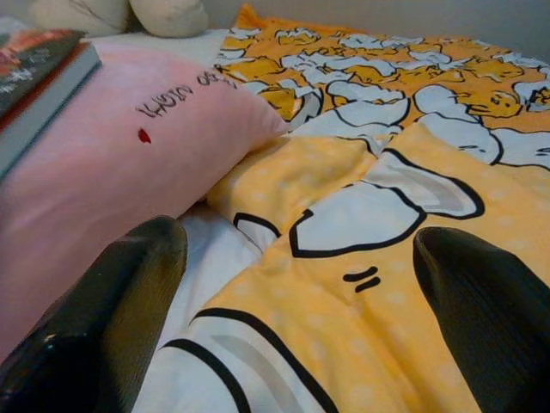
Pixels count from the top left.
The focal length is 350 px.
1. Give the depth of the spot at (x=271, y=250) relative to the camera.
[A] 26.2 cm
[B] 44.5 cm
A
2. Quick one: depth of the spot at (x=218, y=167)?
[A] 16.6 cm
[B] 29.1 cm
B
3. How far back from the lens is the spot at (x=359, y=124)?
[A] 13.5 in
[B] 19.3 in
B
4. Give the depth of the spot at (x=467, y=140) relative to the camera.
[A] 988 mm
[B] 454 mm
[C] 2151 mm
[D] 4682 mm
B
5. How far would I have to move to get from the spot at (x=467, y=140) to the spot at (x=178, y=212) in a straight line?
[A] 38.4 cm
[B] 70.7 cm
A
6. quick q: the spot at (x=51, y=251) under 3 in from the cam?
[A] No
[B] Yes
A
